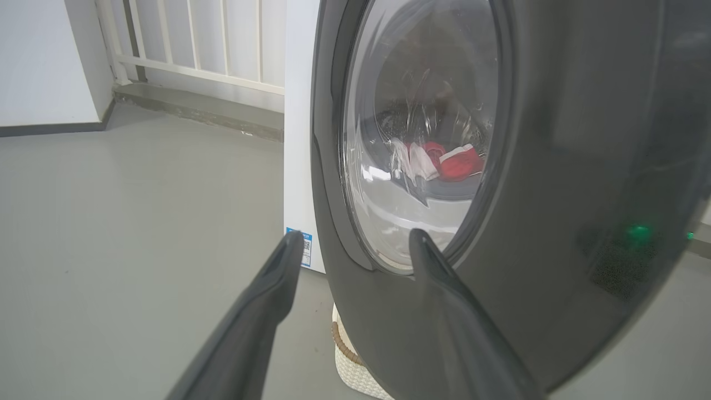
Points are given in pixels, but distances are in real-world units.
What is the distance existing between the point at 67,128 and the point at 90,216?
0.89 meters

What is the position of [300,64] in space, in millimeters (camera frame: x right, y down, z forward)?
(-97, -261, 459)

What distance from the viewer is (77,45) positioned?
1.12 m

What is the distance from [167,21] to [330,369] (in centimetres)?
179.1

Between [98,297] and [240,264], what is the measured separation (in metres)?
0.32

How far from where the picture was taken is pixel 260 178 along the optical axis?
116.5 centimetres

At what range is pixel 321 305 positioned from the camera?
2.231 ft

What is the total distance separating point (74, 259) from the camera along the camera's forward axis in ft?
2.21

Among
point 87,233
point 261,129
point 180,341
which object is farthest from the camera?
point 261,129

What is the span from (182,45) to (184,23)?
0.12 meters

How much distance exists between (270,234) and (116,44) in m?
1.55

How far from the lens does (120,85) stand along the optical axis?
1533mm

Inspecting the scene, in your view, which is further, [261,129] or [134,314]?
[261,129]

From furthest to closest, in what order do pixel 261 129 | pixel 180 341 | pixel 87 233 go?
pixel 261 129 → pixel 87 233 → pixel 180 341

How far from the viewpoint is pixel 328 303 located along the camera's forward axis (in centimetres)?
68.8

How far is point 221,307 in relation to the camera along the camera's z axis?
24.78 inches

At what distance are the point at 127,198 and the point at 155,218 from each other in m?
0.18

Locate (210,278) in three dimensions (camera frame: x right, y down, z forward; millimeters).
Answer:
(-378, 162, 692)

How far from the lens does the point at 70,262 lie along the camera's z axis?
0.66m

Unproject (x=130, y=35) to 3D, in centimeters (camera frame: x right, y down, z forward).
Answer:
(-125.2, -99.8, 140.4)

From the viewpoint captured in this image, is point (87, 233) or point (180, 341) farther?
point (87, 233)

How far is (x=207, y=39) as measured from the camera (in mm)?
1334
